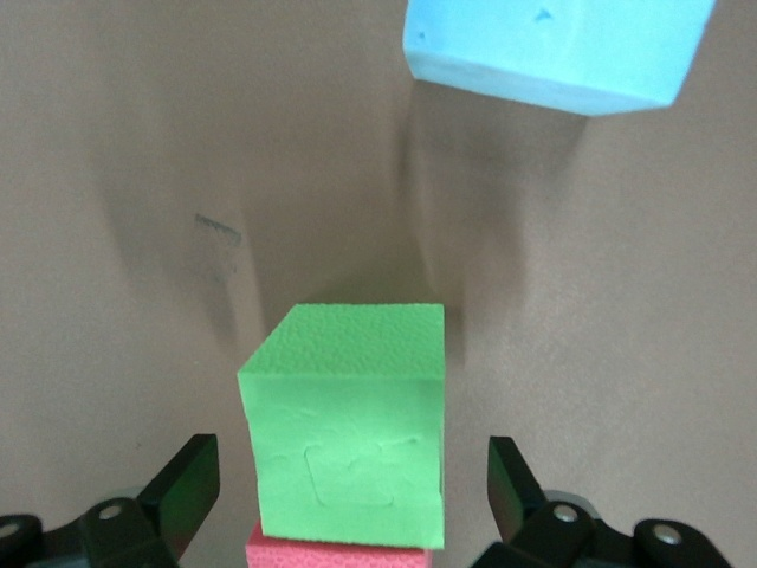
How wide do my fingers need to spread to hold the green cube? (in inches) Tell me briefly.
Looks like 2.2 in.
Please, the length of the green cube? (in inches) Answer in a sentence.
It's 3.2 in long.
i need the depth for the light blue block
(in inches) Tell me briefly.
3.8 in from the camera.
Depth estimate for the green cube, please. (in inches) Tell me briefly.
Roughly 5.0 in from the viewpoint.
